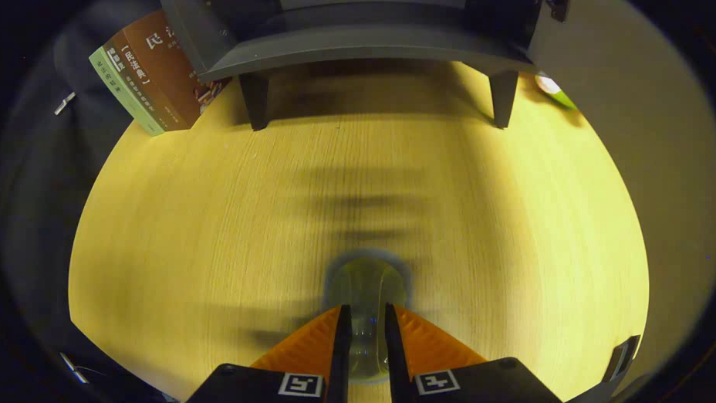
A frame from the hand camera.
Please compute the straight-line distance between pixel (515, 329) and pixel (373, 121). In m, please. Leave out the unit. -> 0.27
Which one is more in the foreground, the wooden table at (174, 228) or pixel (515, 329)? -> pixel (515, 329)
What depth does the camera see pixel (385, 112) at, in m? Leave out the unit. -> 0.27
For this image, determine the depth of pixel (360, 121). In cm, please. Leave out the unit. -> 27
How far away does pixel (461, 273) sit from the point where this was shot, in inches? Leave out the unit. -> 7
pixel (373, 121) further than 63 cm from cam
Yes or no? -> No.
